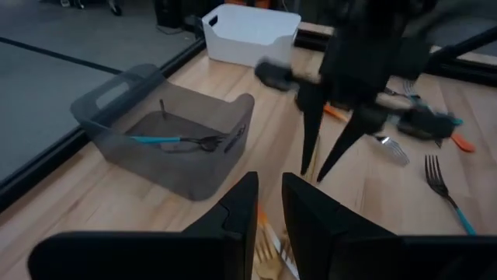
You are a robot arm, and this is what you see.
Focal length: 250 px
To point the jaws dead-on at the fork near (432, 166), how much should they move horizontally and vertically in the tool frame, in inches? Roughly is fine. 10in right, 4in down.
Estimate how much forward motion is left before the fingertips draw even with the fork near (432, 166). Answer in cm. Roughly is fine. 23cm.
